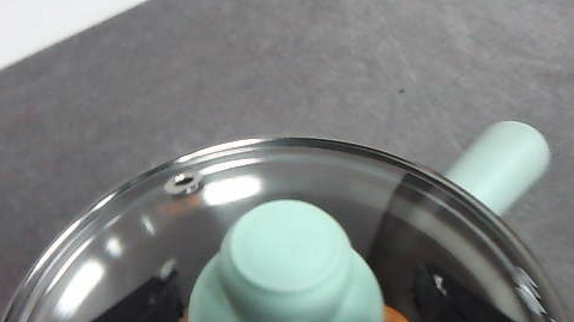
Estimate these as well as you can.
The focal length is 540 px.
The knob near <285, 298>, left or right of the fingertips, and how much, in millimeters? The lateral shift required before the jaws line up with the knob near <285, 298> is 4 mm left.
